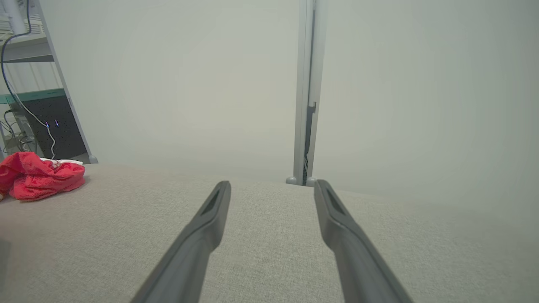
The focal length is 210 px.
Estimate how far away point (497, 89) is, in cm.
50.3
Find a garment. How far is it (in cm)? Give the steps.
Location: (47, 171)
Endpoints: (42, 159), (42, 198)
Apparent size = 198 - 159 = 39 px
Physical size ~ 7.6 cm
Depth = focal length * physical size / apparent size = 210 * 7.6 / 39 = 40.9 cm
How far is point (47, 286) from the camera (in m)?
0.222
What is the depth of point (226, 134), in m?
0.757
